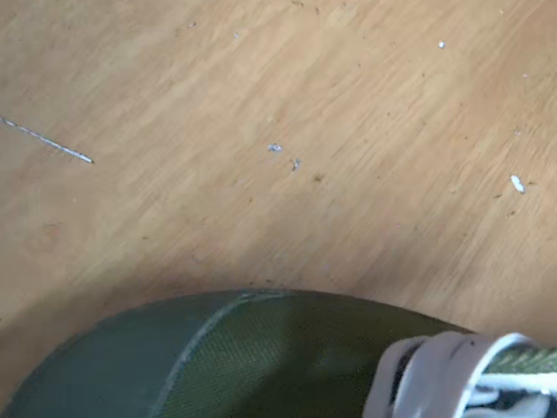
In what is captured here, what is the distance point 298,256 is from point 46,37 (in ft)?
0.44

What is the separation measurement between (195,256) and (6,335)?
6.7 centimetres

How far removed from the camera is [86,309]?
21.0 cm

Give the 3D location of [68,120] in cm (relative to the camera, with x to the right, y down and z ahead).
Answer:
(-7.7, -3.0, 23.8)

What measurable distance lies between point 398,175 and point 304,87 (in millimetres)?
55

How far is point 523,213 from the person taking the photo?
203 mm

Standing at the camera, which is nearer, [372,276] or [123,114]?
[372,276]

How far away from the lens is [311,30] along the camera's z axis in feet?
0.80

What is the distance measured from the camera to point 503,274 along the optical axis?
0.20m

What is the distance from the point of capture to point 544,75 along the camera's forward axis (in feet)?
0.74

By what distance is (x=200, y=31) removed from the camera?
24.8cm

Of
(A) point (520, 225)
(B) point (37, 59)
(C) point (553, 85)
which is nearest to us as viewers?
(A) point (520, 225)

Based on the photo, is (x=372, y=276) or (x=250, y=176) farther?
(x=250, y=176)

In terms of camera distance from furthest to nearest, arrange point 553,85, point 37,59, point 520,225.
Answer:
1. point 37,59
2. point 553,85
3. point 520,225

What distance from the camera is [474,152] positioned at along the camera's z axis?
215 millimetres

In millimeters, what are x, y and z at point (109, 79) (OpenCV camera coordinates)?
(-63, -47, 243)

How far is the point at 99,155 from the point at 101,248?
36mm

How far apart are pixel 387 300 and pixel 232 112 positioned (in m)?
0.10

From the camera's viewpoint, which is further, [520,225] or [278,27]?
[278,27]

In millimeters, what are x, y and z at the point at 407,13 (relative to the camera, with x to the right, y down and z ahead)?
(62, -86, 243)

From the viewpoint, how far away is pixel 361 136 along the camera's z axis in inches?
8.80

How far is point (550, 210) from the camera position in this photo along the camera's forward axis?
202 millimetres

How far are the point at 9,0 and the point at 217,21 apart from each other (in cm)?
8.1
